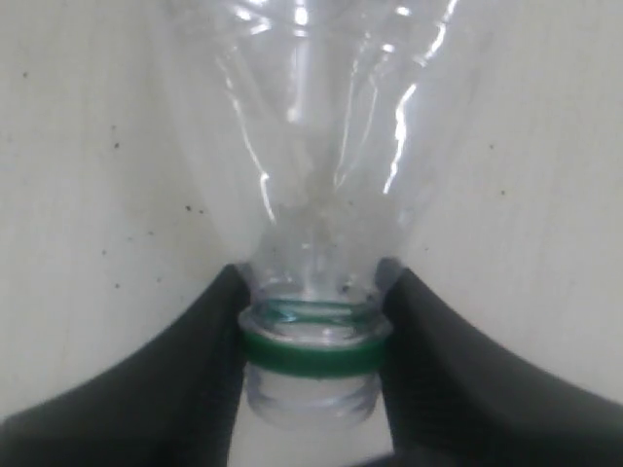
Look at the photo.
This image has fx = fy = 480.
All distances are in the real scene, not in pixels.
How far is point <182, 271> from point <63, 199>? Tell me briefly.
3.6 cm or so.
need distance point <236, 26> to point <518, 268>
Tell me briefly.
Just about 10.2 cm.
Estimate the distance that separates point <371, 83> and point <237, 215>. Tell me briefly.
approx 5.3 cm
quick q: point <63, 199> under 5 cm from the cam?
No.
